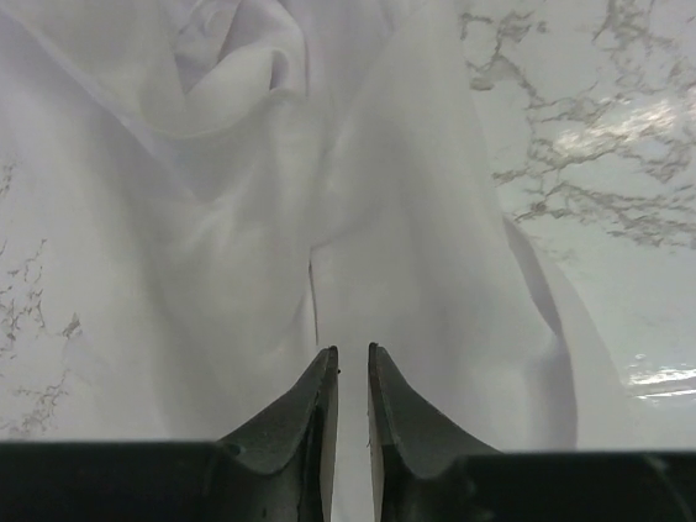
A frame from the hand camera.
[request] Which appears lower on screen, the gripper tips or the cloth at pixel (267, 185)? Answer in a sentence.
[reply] The gripper tips are lower in the picture.
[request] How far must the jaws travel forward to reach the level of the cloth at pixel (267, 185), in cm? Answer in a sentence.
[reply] Along the tool axis, the cloth at pixel (267, 185) sits beyond the tool tip by 10.0 centimetres.
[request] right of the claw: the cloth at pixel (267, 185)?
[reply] no
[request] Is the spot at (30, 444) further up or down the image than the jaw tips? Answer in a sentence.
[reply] In the image, the spot at (30, 444) appears further down.
